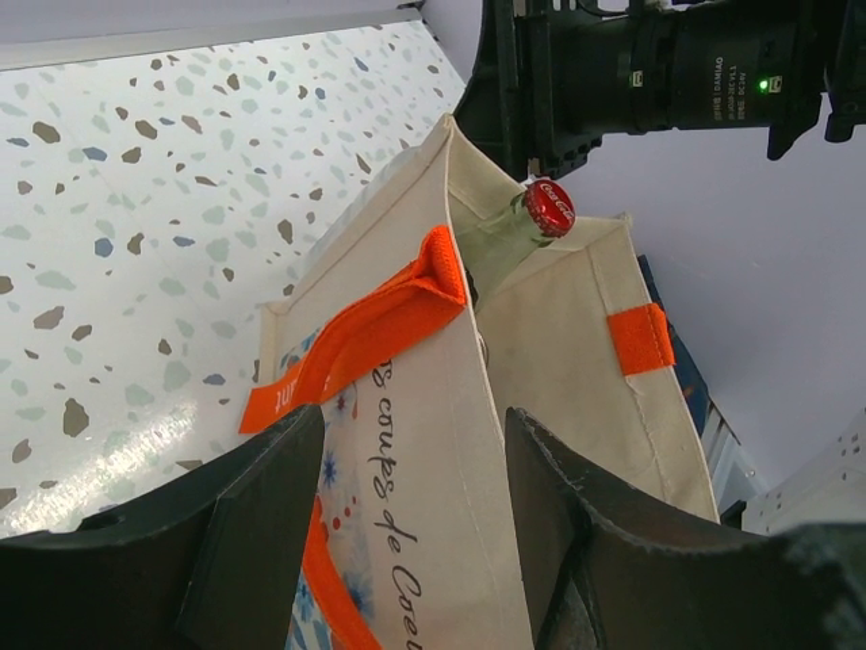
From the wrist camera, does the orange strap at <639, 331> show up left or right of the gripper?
Right

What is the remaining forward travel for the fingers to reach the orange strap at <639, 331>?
125 millimeters

